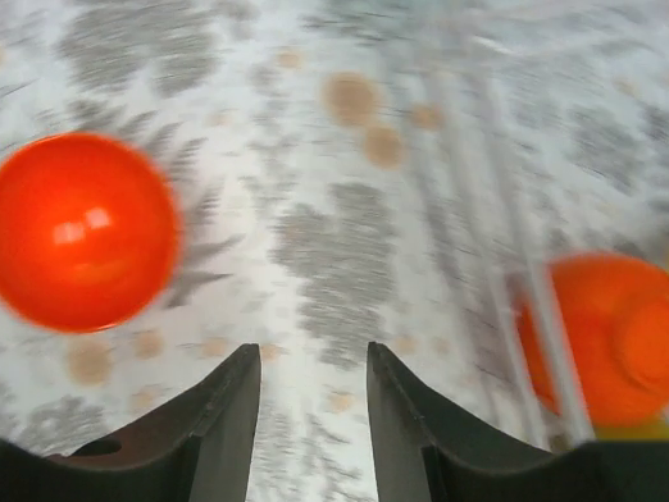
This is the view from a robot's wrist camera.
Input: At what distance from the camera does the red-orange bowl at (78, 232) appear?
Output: 30 centimeters.
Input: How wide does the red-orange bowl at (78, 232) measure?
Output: 11 centimeters.
